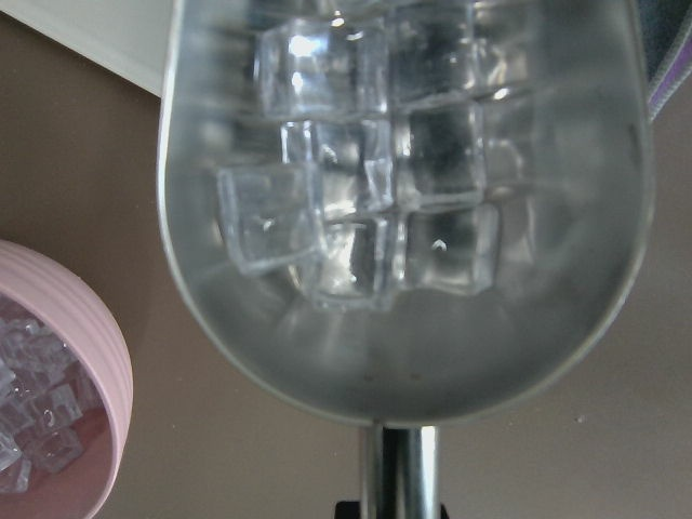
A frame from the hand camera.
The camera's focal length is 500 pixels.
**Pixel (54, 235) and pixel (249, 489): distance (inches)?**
9.5

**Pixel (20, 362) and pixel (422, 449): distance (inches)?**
11.6

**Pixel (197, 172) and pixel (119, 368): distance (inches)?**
5.5

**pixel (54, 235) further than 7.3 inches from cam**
Yes

